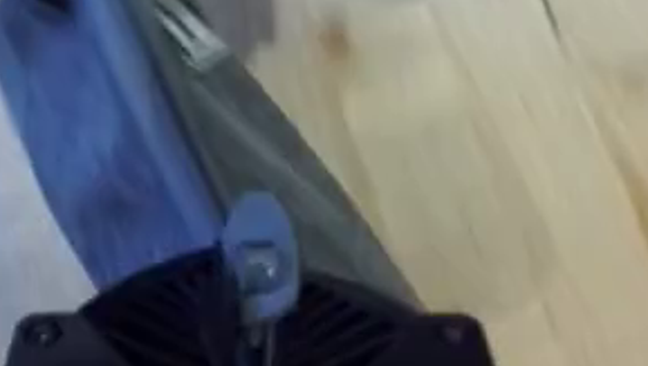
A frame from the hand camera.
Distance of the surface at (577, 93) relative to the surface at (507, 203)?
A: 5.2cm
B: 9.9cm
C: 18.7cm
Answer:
A
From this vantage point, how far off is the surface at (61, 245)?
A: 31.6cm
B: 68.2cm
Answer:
A
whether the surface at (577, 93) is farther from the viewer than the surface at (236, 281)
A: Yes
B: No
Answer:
A
